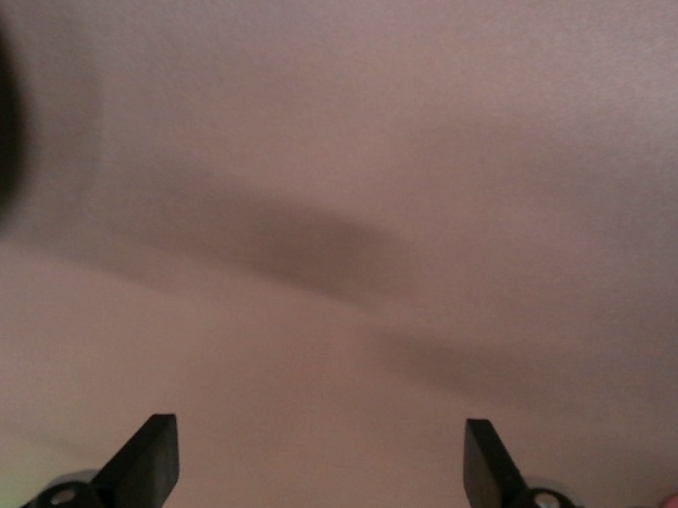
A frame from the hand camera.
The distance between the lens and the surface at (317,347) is 25.9 centimeters.
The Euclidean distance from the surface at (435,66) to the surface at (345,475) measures 23.5 centimeters.
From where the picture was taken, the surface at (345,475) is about 29.3 centimeters away.
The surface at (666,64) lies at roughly 18.1 centimeters from the camera.
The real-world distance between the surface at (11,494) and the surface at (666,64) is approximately 46.8 centimeters.
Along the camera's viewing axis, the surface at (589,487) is 26.9 centimeters out.
